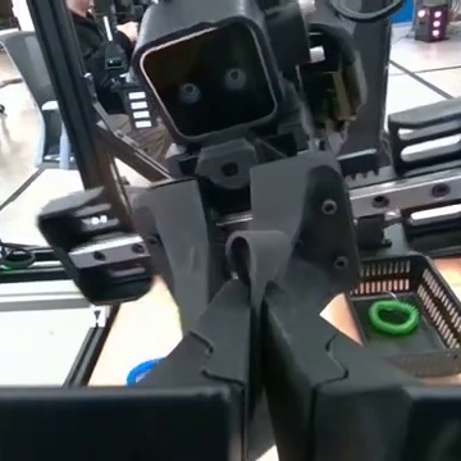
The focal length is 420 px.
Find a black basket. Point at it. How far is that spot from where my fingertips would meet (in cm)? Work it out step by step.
Where the fingertips would meet: at (256, 299), depth ≈ 10.9 cm
Black basket: at (436, 352), depth ≈ 39.1 cm
Ahead = object depth - fingertip depth = 39.1 - 10.9 = 28.2 cm
Right of the fingertips ≈ 19.7 cm
Down from the fingertips ≈ 9.9 cm
Total distance = sqrt(ahead^2 + right^2 + down^2) = sqrt(28.2^2 + 19.7^2 + 9.9^2) = 35.8 cm
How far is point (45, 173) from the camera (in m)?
3.365
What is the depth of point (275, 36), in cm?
15.4
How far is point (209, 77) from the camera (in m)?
0.155
